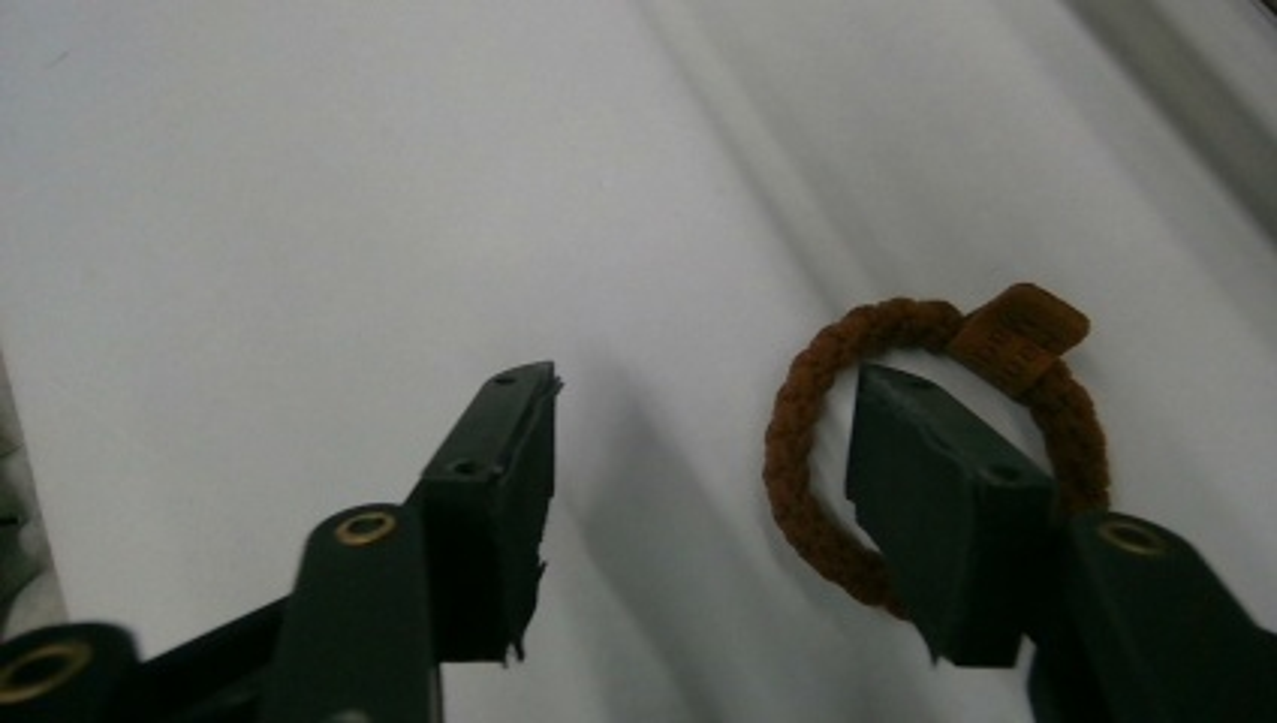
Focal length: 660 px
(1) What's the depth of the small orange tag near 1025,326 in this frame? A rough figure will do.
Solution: Estimated at 0.10 m.
